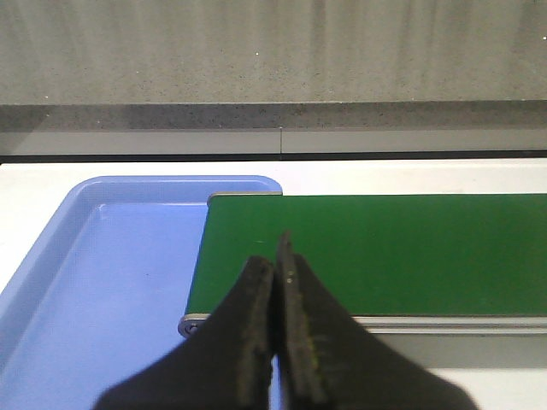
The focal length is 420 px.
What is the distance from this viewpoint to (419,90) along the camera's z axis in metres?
0.59

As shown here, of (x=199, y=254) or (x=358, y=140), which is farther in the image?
(x=358, y=140)

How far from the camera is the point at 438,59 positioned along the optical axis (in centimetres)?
68.5

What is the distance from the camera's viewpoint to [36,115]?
586 millimetres

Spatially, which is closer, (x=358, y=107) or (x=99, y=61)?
(x=358, y=107)

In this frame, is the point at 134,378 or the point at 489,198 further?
the point at 489,198

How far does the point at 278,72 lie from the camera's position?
65.6 cm

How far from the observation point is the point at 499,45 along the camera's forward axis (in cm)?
72.2

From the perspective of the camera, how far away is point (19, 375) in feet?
1.17

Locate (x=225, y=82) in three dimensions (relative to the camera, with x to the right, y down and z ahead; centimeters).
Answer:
(-7.3, -15.4, 62.5)

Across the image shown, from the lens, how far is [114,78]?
2.102ft

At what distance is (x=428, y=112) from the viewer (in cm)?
57.6

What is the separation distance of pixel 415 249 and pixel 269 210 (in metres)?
0.14

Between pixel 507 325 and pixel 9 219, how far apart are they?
54.9 centimetres

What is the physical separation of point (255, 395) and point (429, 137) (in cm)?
59.6

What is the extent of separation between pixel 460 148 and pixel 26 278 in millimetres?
571

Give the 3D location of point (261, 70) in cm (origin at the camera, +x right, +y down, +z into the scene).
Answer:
(-2.1, -18.3, 66.3)

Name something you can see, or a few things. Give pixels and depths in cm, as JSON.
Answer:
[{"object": "belt", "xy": [385, 248], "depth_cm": 37.9}, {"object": "blue tray", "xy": [102, 281], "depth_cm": 44.0}]
